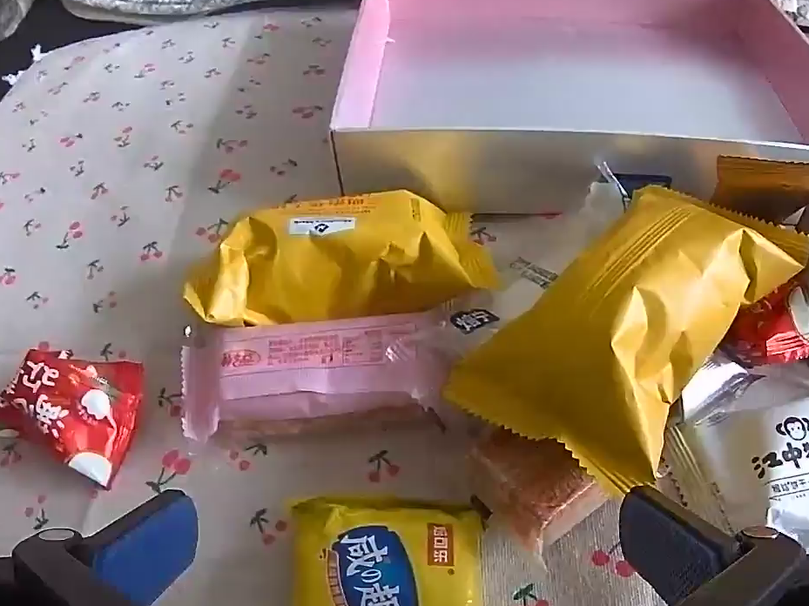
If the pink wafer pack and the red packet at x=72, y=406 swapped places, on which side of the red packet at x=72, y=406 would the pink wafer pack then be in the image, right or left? left
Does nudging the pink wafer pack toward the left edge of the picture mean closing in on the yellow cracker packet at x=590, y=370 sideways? no
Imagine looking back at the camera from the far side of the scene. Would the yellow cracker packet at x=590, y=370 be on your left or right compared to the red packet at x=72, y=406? left
